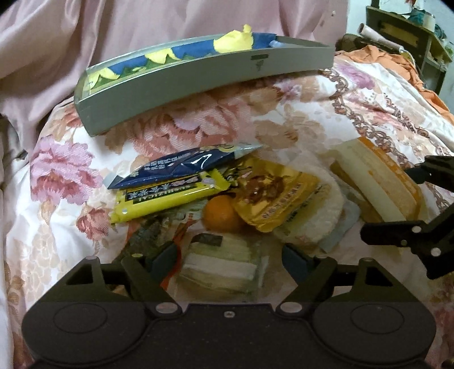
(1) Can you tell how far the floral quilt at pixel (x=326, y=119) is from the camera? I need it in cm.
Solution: 28.8 cm
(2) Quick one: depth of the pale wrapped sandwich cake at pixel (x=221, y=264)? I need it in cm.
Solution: 14.1 cm
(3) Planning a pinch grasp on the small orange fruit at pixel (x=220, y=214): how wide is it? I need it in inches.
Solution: 1.2 in
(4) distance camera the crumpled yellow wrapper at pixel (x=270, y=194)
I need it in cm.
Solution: 16.7 cm
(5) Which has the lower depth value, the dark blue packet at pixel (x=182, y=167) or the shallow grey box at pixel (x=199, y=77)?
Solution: The shallow grey box
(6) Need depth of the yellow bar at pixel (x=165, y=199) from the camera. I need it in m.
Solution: 0.176 m
